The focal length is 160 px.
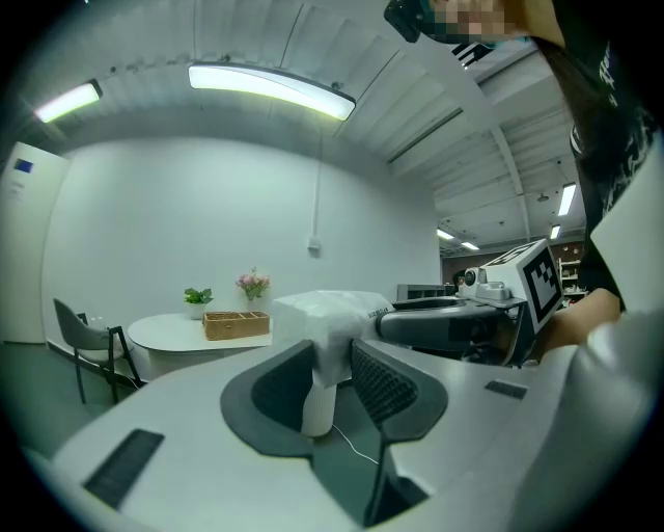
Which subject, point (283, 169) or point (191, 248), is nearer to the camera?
point (191, 248)

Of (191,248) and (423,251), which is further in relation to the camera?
(423,251)

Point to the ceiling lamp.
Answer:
(272, 87)

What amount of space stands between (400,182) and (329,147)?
1120 mm

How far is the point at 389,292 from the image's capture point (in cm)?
171.6

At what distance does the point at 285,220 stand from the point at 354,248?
70.4 centimetres

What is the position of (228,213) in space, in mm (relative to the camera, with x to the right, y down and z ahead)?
(-804, -410, 1085)

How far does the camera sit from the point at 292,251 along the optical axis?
1.28 meters

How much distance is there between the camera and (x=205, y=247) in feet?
3.29

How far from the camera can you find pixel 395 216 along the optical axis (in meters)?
1.85

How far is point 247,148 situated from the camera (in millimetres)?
1153

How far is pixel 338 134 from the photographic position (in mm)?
1521

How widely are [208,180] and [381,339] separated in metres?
1.58

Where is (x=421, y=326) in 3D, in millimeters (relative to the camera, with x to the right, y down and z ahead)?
(70, 47, 107)

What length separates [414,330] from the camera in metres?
0.11

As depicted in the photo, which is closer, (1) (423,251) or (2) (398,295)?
(2) (398,295)

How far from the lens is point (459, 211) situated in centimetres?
284.0
